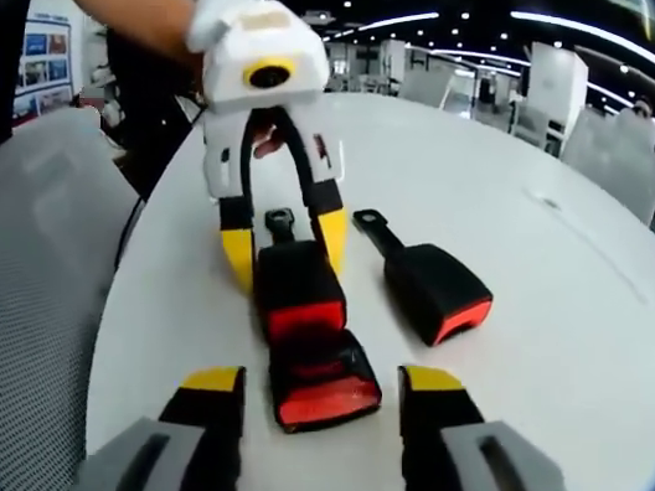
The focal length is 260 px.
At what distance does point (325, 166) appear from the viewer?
0.176m

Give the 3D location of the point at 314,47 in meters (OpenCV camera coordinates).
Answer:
(-0.005, -0.100, 0.105)

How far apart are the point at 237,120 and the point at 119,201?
0.255 metres

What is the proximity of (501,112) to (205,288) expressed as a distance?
648.5 centimetres

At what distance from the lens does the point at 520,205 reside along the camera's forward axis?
318 mm

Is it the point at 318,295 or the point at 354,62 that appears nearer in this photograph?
the point at 318,295

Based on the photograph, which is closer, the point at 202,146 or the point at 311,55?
the point at 311,55

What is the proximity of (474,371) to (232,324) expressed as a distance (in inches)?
6.39

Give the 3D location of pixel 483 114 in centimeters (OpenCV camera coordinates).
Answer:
(352.3, -293.5, 458.9)

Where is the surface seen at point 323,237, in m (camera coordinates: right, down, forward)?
(-0.003, -0.006, 0.181)

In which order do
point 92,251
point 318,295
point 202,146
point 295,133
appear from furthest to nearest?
1. point 202,146
2. point 92,251
3. point 295,133
4. point 318,295

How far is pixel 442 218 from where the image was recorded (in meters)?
0.273

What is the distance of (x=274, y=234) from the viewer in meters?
0.235

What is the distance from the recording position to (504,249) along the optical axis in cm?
22.9

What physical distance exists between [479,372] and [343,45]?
7.397m

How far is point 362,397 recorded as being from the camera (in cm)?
10.2

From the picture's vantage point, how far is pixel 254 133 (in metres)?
0.177

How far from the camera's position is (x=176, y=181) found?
37.0cm

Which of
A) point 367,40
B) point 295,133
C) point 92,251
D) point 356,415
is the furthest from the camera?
point 367,40

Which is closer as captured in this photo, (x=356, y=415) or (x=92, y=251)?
(x=356, y=415)

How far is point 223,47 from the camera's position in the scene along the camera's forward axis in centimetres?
9.3

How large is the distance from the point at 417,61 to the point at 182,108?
6.745 meters

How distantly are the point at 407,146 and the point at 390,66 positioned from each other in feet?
21.745
